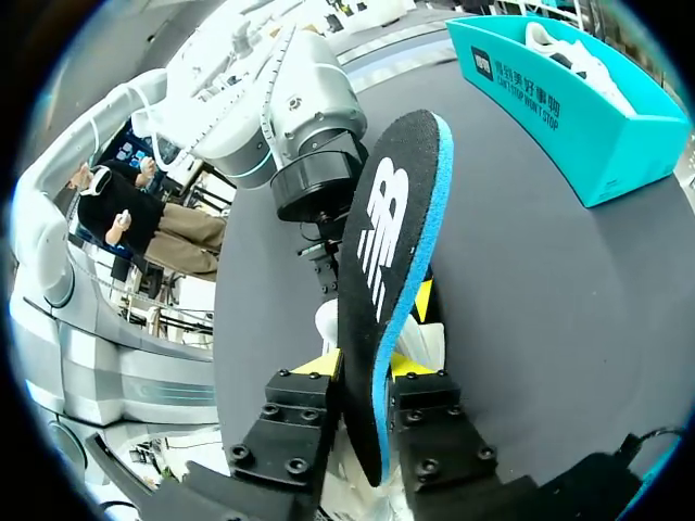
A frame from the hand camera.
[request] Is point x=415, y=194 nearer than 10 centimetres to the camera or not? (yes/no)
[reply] yes
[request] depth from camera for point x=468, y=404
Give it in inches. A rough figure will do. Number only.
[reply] 7
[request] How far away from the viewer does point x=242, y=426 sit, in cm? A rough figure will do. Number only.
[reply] 28
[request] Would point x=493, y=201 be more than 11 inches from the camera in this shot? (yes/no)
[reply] no
